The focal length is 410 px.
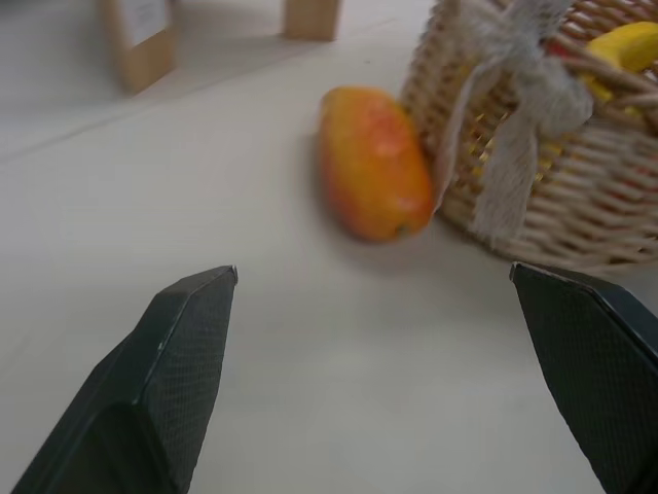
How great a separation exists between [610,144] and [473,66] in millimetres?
66

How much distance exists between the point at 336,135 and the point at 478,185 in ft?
0.26

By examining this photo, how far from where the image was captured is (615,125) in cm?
15.7

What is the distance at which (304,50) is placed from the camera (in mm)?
338

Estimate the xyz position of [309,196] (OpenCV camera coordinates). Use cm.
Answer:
(-0.9, -3.0, 23.0)

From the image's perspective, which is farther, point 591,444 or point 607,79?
point 607,79

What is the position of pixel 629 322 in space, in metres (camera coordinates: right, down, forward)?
(0.048, 0.012, 0.064)

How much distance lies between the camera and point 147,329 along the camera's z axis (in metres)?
0.07

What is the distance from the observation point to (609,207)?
0.595 ft

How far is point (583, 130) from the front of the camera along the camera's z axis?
16.3cm

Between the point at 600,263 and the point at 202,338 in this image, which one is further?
the point at 600,263

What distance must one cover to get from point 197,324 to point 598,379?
0.07 meters

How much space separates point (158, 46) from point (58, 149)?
0.10 metres

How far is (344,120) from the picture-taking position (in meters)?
0.22

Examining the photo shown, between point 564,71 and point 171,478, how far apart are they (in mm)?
176

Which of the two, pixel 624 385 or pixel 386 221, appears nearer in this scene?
pixel 624 385

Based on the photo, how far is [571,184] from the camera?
17.8cm

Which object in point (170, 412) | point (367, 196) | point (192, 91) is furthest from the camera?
point (192, 91)

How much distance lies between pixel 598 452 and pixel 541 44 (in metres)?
0.14

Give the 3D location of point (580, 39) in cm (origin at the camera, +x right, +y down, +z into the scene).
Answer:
(18.3, -15.2, 28.8)

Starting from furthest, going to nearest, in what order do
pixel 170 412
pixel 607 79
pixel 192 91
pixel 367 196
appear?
pixel 192 91 > pixel 367 196 > pixel 607 79 > pixel 170 412

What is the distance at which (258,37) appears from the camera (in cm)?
33.9

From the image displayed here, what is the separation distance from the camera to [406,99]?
0.797 feet
